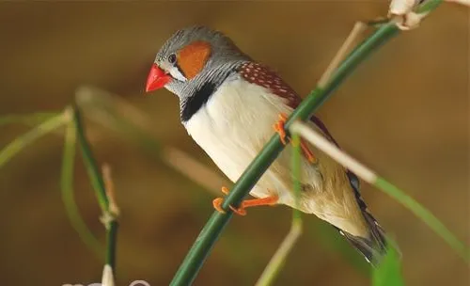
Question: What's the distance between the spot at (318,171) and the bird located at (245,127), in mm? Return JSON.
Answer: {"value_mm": 26}

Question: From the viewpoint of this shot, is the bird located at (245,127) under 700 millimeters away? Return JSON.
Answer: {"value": true}

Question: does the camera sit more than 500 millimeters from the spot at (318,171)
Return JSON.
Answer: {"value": false}

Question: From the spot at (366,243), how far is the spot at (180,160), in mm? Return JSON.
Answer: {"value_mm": 117}

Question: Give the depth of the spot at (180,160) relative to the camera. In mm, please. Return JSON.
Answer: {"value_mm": 441}

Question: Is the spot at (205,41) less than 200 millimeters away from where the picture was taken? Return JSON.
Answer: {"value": false}

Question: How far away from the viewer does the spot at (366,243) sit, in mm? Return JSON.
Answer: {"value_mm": 345}

